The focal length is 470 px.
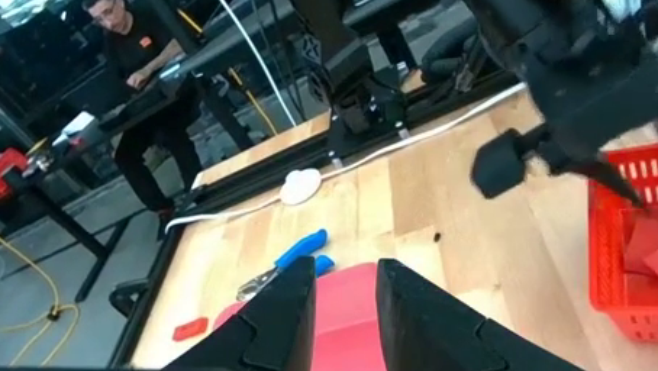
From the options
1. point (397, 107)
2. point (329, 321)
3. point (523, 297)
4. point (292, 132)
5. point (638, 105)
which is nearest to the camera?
point (638, 105)

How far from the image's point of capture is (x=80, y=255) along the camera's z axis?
336.3 cm

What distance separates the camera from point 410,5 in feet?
3.249

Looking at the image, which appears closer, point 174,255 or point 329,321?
point 329,321

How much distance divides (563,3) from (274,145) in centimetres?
67.0

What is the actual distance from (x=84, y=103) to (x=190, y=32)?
1564mm

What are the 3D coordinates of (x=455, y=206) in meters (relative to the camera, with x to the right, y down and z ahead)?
(0.141, 0.024, 0.534)

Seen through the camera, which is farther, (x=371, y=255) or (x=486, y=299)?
(x=371, y=255)

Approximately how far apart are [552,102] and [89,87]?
2529mm

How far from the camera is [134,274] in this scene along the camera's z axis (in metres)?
2.785

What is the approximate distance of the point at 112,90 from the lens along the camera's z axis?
2.330 metres

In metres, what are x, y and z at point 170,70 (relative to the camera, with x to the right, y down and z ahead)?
(-0.762, -0.551, 2.212)

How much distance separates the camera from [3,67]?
3509 millimetres

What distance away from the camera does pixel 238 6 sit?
1166 millimetres

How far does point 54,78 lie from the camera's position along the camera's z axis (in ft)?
11.751

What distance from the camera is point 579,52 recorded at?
29.3 centimetres

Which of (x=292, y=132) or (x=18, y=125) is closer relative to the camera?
(x=292, y=132)

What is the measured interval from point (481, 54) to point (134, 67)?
7.376ft

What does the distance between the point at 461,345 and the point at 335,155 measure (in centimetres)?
64.8

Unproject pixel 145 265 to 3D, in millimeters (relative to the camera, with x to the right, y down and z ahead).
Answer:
(-1124, 492, 2790)

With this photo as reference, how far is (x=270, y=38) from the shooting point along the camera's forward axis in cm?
108.0

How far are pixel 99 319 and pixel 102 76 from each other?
1.335 meters

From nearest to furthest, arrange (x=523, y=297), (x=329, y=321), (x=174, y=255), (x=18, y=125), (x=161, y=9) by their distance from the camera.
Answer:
(x=523, y=297)
(x=329, y=321)
(x=174, y=255)
(x=161, y=9)
(x=18, y=125)
